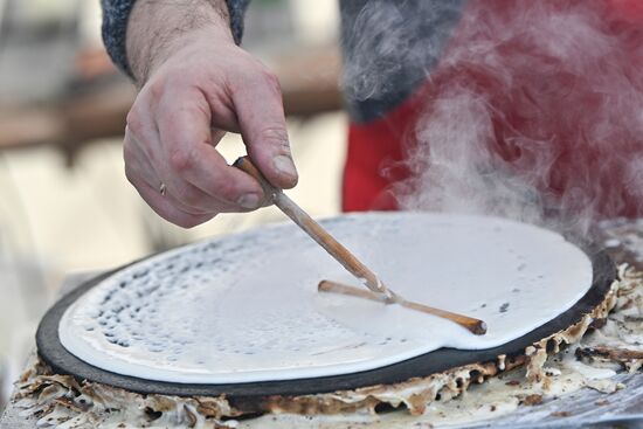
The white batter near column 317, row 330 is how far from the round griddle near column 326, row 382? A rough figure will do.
9 cm
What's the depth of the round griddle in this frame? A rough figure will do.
86 cm
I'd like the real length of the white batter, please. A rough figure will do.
39 cm
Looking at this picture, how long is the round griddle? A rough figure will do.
35 cm
